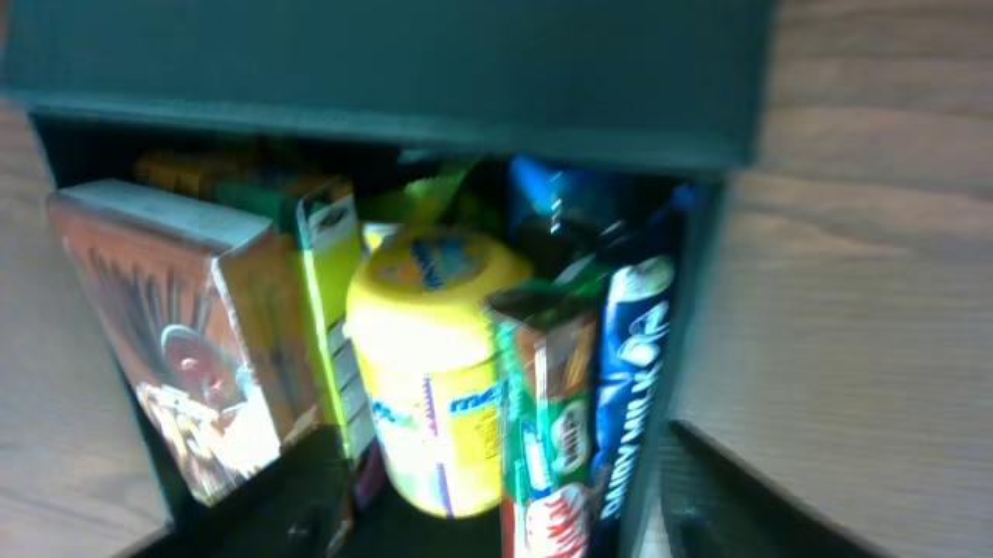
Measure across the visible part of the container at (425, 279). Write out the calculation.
Physical span ≈ 9.6 cm
Edge pixels: (409, 501), (446, 231)
Span in the image = √((446 - 409)² + (501 - 231)²) = 273 px
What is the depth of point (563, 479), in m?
0.151
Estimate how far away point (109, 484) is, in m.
0.376
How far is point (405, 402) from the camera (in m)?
0.152
